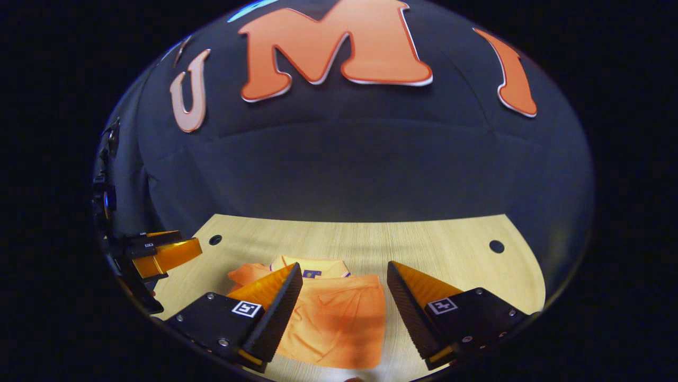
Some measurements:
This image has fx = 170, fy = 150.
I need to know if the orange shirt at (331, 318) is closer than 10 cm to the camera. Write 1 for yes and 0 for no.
0
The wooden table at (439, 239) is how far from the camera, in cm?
34.5 cm
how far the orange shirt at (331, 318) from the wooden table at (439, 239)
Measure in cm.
30.8 cm
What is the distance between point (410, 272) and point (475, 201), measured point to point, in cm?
37.6 cm
